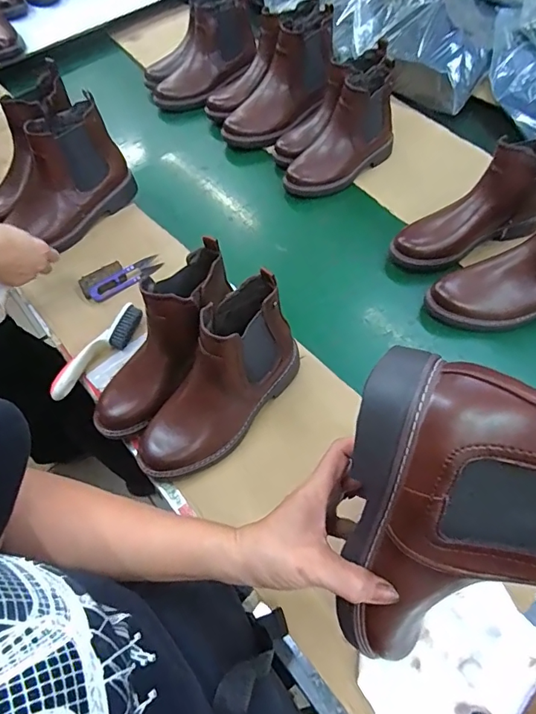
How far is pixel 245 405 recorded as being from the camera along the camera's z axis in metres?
0.533

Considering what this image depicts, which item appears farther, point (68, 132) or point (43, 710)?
point (68, 132)

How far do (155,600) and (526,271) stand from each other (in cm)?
59.4

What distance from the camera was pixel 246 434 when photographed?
568 mm

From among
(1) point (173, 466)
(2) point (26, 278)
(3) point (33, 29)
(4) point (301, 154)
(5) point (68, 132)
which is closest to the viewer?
(1) point (173, 466)

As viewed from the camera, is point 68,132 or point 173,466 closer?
point 173,466

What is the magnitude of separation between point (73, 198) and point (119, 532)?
59.7 cm

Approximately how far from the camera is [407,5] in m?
0.981

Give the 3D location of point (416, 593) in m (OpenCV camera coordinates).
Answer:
(0.103, 0.164, 0.316)

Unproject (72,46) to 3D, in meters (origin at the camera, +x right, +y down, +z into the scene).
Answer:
(-0.515, -0.816, 1.198)

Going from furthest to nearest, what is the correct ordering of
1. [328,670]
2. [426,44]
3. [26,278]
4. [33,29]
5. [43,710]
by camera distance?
1. [33,29]
2. [426,44]
3. [26,278]
4. [328,670]
5. [43,710]

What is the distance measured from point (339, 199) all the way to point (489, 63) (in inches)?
17.22

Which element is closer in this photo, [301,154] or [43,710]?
[43,710]

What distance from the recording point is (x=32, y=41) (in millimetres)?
1237

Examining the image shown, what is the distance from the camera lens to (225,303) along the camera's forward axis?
20.18 inches

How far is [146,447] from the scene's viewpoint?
0.527 metres

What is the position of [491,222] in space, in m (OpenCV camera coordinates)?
(0.339, -0.204, 0.692)

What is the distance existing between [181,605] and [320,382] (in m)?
0.318

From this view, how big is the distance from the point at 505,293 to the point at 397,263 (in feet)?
0.546

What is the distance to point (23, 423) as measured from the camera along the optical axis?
0.332 meters

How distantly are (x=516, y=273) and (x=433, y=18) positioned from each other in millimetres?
649

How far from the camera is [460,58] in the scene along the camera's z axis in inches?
35.66

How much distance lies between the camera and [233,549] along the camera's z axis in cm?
33.3
